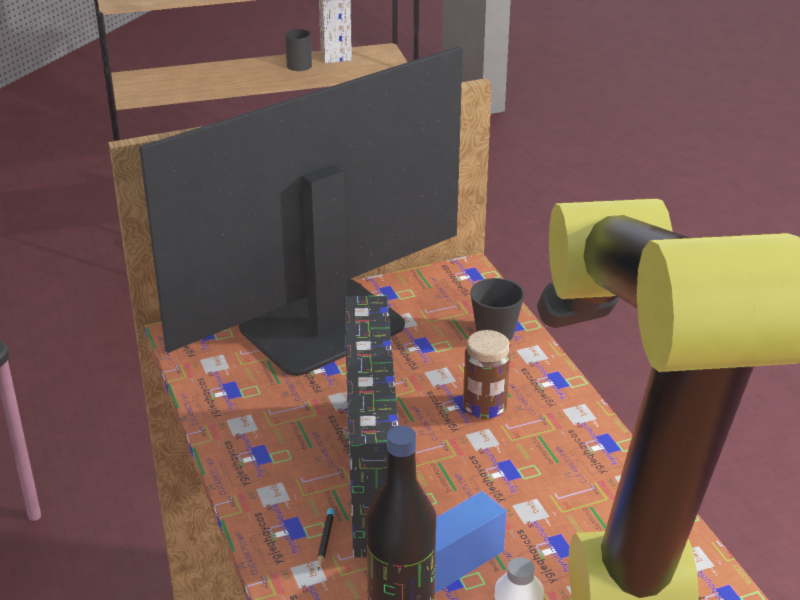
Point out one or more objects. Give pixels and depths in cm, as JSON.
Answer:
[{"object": "bottle", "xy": [401, 528], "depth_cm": 136.0}, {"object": "box", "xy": [368, 404], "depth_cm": 155.0}]

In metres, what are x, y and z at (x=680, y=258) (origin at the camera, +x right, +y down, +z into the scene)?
(0.223, -0.033, 1.026)

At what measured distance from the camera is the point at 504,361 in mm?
1766

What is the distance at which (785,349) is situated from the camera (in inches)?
40.83

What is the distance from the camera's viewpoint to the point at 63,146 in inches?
168.17

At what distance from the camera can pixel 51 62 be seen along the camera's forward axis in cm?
482.1

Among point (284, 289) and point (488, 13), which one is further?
point (488, 13)

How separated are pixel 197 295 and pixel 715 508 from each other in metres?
1.523

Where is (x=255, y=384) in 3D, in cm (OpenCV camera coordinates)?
(-21.1, 12.3, 188.0)

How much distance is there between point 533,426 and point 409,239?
388 millimetres

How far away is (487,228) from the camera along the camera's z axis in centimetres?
384.7

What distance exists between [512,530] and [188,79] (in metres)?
2.160

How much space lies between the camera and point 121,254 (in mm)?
3726

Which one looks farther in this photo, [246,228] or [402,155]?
[402,155]

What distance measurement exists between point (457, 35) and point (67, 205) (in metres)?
1.485

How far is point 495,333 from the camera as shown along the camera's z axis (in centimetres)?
178.8

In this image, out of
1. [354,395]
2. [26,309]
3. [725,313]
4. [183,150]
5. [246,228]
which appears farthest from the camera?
[26,309]

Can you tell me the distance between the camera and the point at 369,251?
197.8 centimetres
